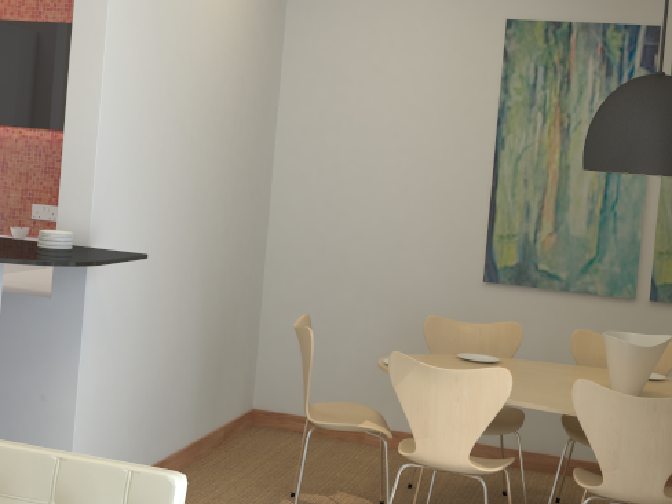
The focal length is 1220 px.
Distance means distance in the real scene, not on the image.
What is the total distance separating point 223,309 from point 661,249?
7.92 ft

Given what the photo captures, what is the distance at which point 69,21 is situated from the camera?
25.1ft

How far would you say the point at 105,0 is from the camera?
4924 mm

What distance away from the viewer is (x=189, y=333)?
20.6 feet

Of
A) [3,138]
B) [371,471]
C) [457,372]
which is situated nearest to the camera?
[457,372]

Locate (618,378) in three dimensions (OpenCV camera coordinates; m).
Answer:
(1.24, 0.55, 5.55)

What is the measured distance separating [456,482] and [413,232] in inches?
57.4

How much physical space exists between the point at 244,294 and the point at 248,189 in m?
0.62

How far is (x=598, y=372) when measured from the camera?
615 centimetres

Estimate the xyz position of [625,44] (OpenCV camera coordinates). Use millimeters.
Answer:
(1589, -1145, 6818)

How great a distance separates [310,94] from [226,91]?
975mm

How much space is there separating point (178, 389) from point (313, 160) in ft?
5.90

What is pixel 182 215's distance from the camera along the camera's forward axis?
5.99 meters

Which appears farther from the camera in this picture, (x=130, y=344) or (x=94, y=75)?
(x=130, y=344)

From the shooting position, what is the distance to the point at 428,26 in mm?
7098

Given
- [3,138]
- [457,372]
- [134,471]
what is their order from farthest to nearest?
1. [3,138]
2. [457,372]
3. [134,471]

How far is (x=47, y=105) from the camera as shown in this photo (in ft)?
24.1

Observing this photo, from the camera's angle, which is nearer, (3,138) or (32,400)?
(32,400)

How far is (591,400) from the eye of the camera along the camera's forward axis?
15.8ft

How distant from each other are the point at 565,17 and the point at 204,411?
2.97m

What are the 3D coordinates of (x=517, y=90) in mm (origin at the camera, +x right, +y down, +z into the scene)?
(1020, -919, 6975)

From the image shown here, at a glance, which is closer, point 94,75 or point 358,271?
point 94,75

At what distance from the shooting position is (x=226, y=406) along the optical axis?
6991 mm
